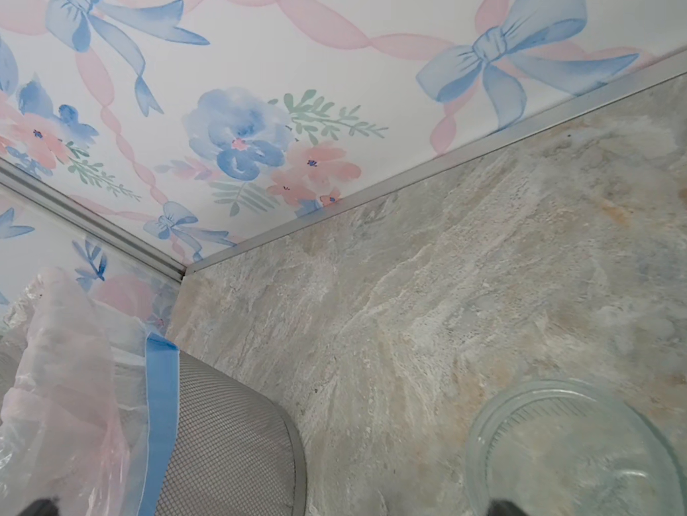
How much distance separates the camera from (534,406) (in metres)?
0.22

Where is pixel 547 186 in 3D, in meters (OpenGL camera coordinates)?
(0.174, 0.058, -0.424)

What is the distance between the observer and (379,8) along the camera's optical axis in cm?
42.3

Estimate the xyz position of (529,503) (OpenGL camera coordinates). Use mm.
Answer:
(78, -98, -202)

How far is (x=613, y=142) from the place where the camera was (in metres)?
0.40

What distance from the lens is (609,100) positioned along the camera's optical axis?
43.1 centimetres

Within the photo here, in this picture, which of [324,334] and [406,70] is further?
[324,334]

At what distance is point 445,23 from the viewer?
427 mm

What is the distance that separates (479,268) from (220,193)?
0.41 m

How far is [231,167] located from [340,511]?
43.2cm

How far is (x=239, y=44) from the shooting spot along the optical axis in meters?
0.47

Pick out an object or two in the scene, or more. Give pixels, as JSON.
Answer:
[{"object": "bag-lined grey mesh bin", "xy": [220, 457]}]

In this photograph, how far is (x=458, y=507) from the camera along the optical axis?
34.4 centimetres

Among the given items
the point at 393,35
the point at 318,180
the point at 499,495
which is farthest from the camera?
the point at 318,180

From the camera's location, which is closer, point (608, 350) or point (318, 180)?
point (608, 350)

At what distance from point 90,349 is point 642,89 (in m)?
0.48

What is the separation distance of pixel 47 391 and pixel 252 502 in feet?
0.69

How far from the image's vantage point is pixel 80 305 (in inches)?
11.85
